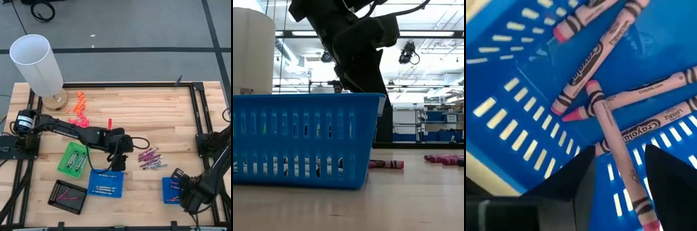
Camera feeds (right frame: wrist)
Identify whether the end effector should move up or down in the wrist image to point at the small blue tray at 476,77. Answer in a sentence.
I'd say up.
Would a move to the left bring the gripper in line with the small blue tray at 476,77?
yep
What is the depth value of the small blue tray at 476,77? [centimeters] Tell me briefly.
8.9 cm from the camera.
